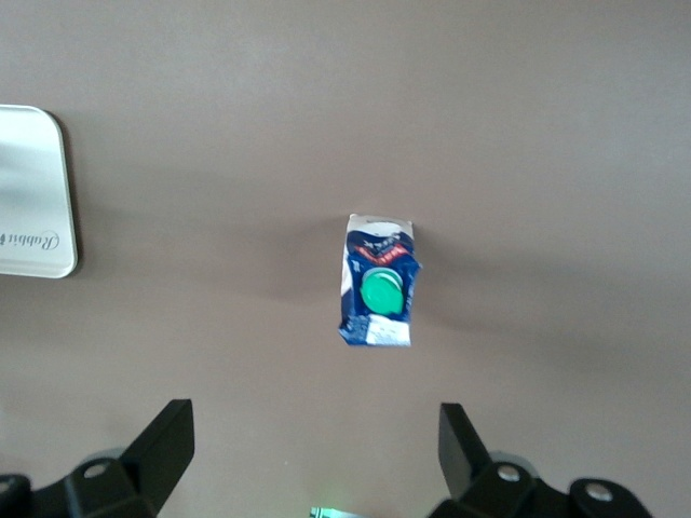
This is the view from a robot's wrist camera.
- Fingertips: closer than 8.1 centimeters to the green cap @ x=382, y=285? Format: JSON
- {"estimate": false}
